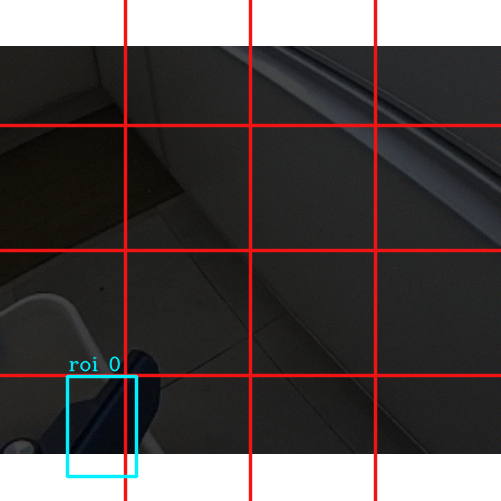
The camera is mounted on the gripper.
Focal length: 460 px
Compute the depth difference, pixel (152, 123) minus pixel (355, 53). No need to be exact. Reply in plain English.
About 455mm further away.
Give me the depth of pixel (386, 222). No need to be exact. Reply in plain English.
Maybe 302mm.
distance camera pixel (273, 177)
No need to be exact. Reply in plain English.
Estimated at 420mm.
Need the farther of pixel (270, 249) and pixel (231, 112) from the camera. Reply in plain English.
Pixel (270, 249).
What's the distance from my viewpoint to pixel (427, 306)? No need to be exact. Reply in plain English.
Roughly 303mm.
